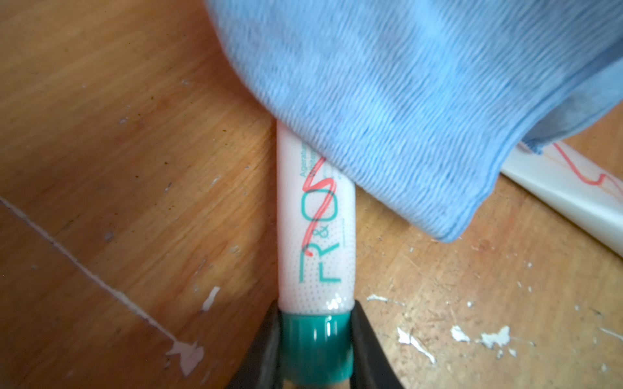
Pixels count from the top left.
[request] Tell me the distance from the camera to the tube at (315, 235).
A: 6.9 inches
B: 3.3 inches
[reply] B: 3.3 inches
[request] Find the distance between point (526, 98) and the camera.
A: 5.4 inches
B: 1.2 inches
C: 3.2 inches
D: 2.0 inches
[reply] C: 3.2 inches
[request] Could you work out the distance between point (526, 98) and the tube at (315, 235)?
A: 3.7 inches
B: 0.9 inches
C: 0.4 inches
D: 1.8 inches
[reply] A: 3.7 inches
